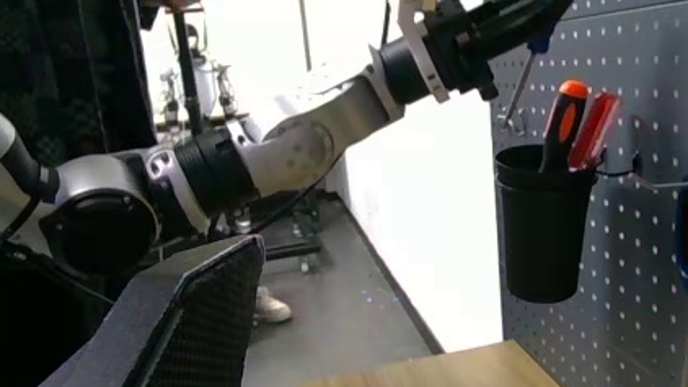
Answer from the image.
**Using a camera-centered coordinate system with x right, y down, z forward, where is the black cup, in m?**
(0.098, 0.006, 0.505)

